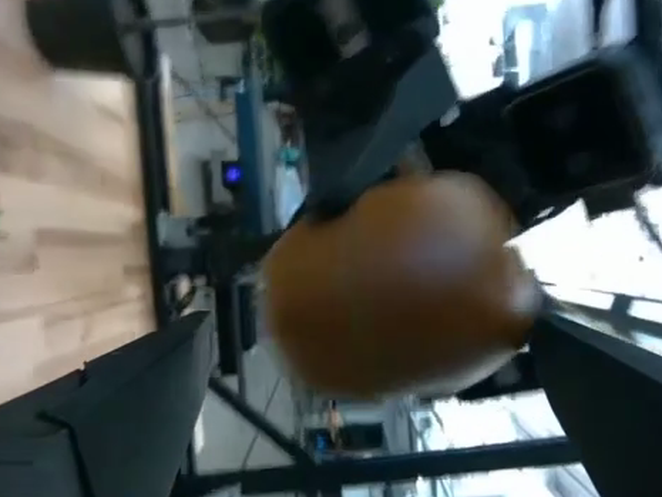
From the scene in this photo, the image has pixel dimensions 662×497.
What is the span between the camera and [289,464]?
29.34 inches

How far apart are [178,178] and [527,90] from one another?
0.782 m

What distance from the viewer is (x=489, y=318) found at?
0.305ft

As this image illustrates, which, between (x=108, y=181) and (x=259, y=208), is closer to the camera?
(x=108, y=181)

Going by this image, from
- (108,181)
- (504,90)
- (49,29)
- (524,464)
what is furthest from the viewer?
(524,464)

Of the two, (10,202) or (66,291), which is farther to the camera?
(66,291)

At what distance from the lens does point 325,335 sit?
3.87 inches

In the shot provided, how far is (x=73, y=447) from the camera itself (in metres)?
0.058

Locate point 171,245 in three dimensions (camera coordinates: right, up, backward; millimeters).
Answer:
(-265, 5, -765)

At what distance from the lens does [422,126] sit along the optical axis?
139mm

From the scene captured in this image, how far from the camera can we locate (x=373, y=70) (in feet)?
0.488

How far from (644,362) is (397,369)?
0.044 metres

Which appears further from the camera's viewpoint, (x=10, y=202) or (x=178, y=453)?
(x=10, y=202)

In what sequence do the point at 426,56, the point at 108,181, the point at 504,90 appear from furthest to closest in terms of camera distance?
the point at 108,181 > the point at 504,90 > the point at 426,56

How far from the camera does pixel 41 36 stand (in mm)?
472

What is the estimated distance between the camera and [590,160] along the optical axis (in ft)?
0.552

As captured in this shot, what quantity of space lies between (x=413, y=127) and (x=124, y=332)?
0.587m

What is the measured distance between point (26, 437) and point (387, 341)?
0.063m

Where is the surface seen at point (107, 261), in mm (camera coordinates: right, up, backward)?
(-288, -17, -592)

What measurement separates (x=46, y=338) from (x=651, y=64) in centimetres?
51.3

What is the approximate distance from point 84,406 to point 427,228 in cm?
6.8

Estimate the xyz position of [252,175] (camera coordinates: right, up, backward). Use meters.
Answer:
(-0.191, 0.177, -1.127)

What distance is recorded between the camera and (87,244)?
544 millimetres
